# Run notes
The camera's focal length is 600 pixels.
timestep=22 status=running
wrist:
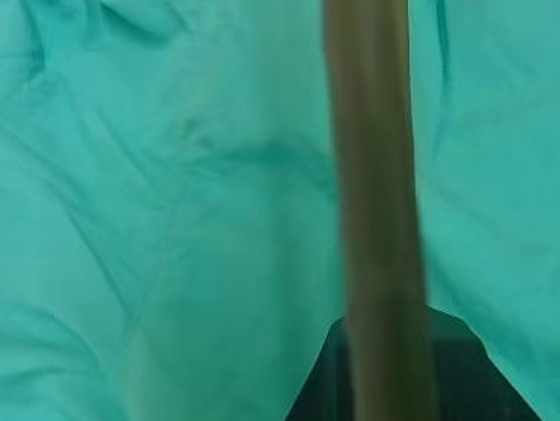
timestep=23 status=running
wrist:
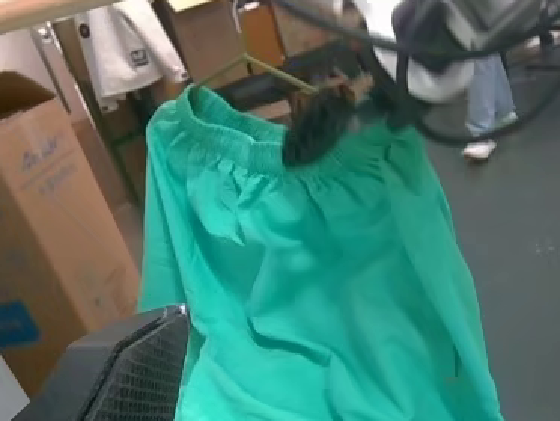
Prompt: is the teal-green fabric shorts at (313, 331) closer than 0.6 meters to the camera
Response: yes

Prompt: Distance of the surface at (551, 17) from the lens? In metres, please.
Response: 0.27

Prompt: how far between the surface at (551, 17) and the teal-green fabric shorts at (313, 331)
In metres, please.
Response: 0.23

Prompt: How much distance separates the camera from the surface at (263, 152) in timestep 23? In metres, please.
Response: 0.40

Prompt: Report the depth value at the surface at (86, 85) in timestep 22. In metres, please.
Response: 0.21

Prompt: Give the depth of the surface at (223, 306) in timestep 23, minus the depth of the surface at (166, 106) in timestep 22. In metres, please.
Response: 0.21

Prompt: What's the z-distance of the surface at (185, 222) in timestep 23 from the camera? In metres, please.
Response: 0.42

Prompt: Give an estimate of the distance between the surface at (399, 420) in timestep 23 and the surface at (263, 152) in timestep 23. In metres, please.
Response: 0.19

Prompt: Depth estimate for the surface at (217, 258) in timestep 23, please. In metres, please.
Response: 0.41

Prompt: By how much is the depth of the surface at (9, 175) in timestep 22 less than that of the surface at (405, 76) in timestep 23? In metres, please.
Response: 0.11

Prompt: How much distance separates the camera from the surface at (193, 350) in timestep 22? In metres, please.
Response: 0.15

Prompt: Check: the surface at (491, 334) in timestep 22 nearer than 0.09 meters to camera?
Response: no

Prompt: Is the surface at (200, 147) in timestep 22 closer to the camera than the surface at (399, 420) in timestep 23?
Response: yes

